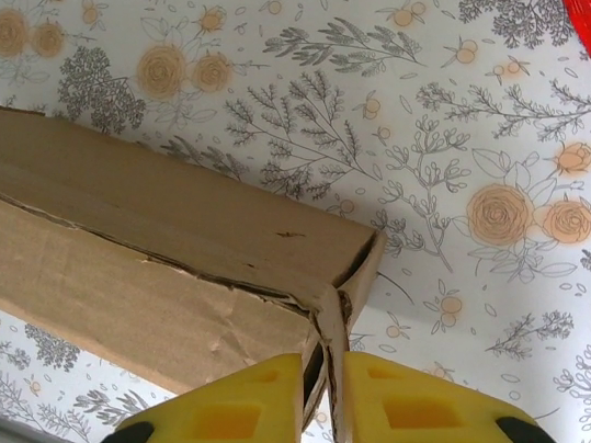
From the camera, how far is the point at <516, 396>, in cm?
Answer: 26.8 cm.
Camera distance of the point at <43, 423>, in cm?
Answer: 37.1 cm.
Is the camera closer to the point at <61, 16> than to the point at <172, 168>? (yes/no)
Answer: No.
Can you tell how far the point at <141, 151> is from the camera, in cm?
Answer: 30.7 cm.
